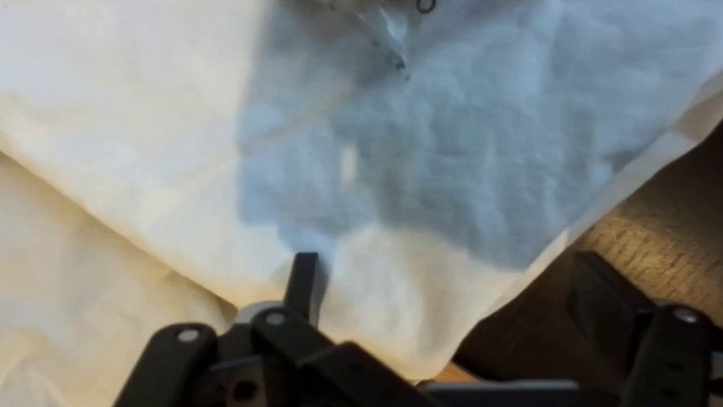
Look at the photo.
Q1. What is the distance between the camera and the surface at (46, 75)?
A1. 14.4 cm

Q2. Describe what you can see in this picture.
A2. Your black gripper fingers are over a wrinkled, pale sheet of material with a shadow across it, lying on a dark wooden surface.

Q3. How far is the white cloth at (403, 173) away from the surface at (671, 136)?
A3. 7.0 cm

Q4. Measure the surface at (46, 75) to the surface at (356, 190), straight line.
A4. 9.5 cm

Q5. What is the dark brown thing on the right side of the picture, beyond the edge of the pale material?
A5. A wooden surface

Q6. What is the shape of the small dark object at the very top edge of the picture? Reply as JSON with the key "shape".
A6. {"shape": "loop"}

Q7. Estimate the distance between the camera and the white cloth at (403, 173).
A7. 14.6 cm

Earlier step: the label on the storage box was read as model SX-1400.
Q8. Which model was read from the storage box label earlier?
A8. SX-1400

